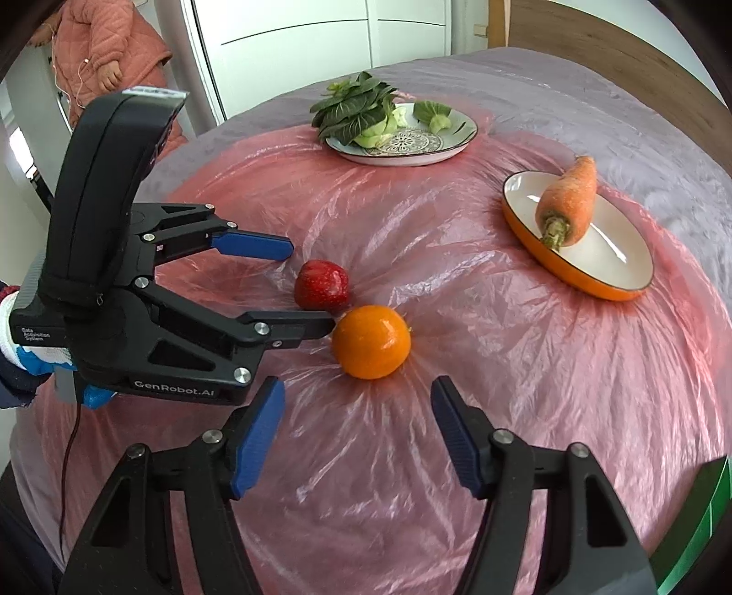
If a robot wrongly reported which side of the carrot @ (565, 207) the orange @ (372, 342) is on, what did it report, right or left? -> Right.
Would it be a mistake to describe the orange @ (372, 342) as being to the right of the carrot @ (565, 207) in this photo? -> Yes.
